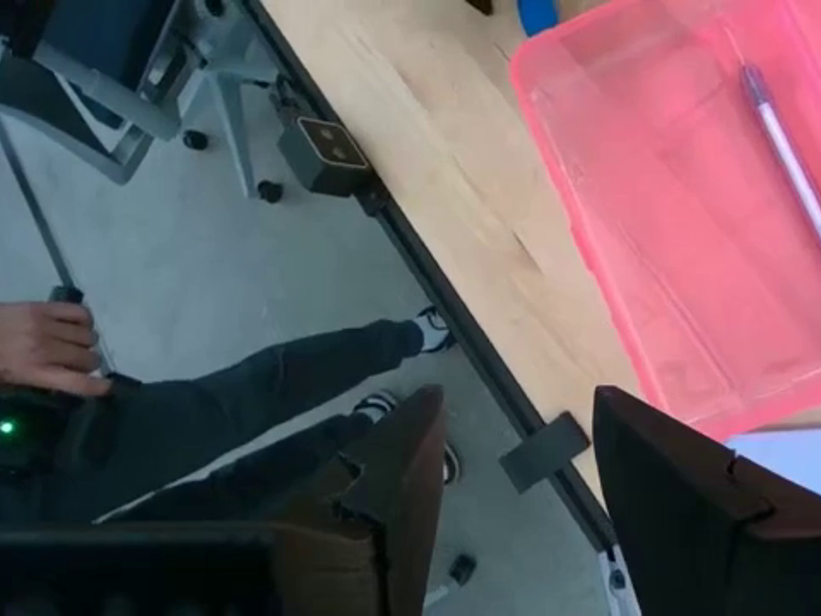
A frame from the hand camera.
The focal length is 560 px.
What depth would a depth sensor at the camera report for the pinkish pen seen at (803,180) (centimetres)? 26.7 centimeters.
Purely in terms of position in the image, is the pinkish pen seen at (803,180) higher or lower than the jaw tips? In the image, the pinkish pen seen at (803,180) appears higher than the jaw tips.
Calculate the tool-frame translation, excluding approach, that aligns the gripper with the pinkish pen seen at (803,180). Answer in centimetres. Go 15.1 centimeters right and 2.1 centimeters up.
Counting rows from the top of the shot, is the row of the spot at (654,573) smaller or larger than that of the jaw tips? The row number is larger for the spot at (654,573).
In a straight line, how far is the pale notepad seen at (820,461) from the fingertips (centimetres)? Distance is 24.0 centimeters.
